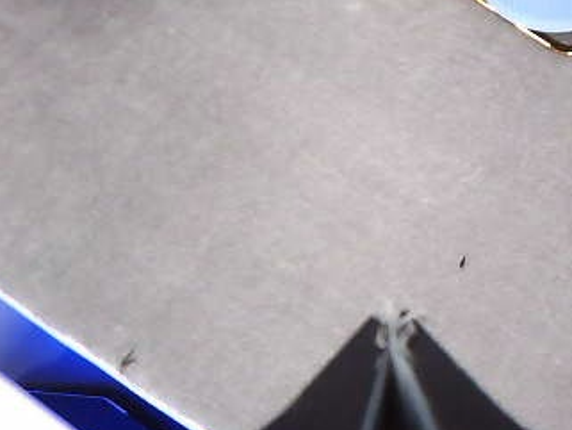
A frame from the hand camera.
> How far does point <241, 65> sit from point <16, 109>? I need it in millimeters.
115
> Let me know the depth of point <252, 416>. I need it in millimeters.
371
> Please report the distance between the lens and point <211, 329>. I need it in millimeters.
386
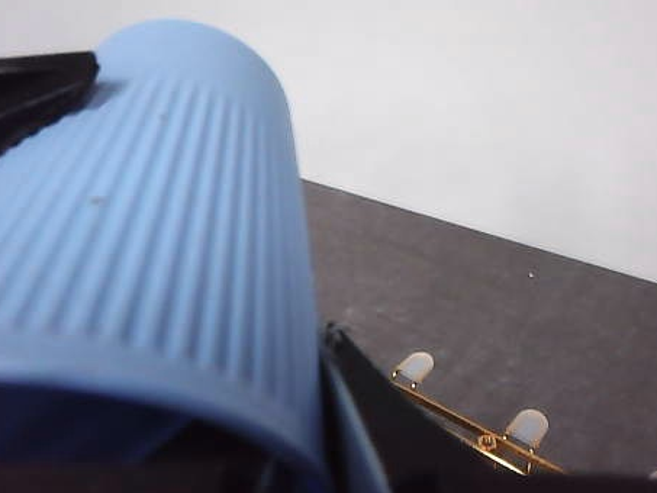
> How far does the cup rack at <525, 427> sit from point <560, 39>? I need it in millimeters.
418
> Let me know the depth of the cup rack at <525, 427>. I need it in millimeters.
412
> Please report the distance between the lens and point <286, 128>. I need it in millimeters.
155
